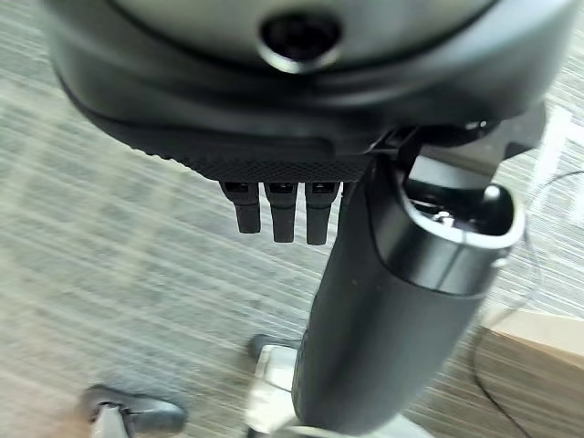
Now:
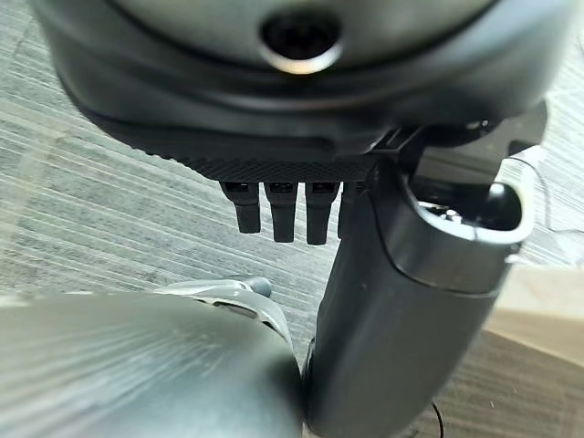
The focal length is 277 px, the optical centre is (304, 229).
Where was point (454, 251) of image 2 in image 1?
moved
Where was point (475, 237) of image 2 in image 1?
moved
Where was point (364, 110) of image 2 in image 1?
on the gripper
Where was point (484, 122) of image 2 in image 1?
on the gripper
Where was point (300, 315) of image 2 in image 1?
hidden
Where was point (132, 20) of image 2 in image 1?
on the gripper
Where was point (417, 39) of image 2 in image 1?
on the gripper
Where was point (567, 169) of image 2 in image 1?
out of view
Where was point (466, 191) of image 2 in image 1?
on the gripper
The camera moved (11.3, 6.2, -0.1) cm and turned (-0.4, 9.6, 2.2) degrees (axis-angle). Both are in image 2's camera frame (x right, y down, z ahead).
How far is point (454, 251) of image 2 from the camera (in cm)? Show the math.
In image 1: it moved, so can't triangulate
Depth by eye ≈ 6.2 cm
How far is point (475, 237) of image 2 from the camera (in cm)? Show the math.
In image 1: it moved, so can't triangulate
Depth by eye ≈ 6.1 cm
